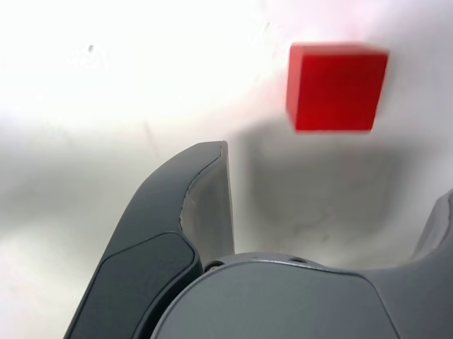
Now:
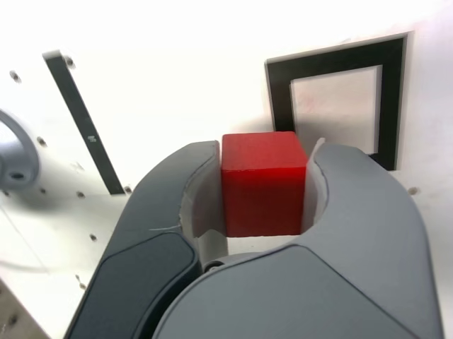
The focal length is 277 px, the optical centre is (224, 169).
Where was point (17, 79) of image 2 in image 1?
out of view
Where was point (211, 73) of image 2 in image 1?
out of view
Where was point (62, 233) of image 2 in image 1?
out of view
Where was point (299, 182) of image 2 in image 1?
moved
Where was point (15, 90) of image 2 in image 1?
out of view
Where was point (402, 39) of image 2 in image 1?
out of view
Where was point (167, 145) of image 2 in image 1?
out of view
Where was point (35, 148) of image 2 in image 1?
out of view
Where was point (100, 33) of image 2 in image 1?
out of view
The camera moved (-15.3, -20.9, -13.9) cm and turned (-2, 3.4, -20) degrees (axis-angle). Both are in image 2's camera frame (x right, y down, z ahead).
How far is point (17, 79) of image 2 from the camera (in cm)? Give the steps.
Match in image 1: out of view, so can't triangulate
Depth ≈ 26.0 cm
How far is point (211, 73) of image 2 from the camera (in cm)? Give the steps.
Match in image 1: out of view, so can't triangulate
Depth ≈ 22.2 cm
